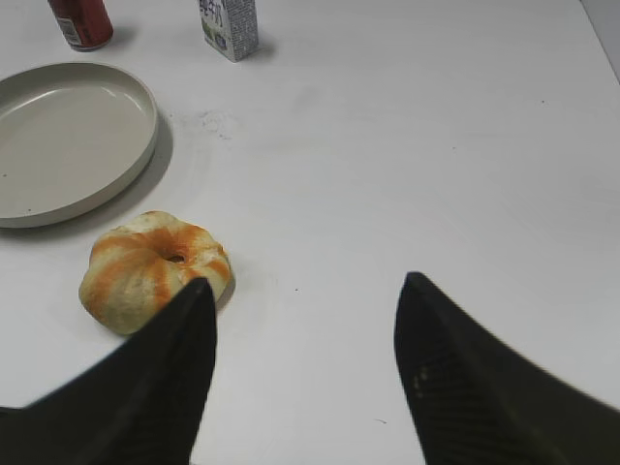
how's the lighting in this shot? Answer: The scene is bright and evenly lit, with only soft shadows around the objects.
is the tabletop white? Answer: yes, it's white
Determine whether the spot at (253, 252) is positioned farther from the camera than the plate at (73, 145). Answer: No.
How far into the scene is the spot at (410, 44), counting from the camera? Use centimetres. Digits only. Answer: 57.4
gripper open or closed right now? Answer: open, gap between the fingers
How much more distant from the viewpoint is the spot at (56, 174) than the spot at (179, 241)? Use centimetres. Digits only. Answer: 10.3
